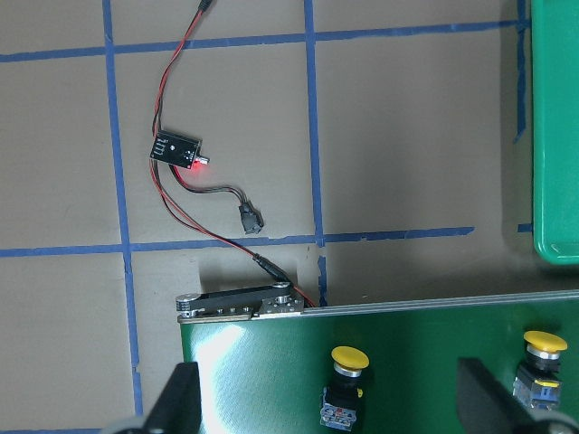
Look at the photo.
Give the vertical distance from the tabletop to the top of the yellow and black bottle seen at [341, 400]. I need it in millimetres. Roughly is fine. 90 mm
